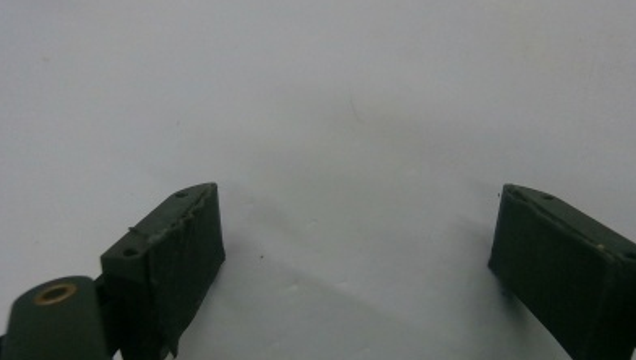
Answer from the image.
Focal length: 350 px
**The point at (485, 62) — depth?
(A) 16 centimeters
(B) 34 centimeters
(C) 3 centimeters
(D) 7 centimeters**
(A)

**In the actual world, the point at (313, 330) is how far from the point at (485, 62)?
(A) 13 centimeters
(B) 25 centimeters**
(A)

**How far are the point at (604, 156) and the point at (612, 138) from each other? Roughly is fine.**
1 centimeter

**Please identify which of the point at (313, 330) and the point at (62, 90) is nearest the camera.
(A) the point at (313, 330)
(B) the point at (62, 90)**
(A)

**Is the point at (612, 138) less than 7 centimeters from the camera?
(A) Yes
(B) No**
(B)

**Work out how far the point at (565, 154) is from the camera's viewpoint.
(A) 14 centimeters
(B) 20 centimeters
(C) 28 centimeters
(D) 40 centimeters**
(A)

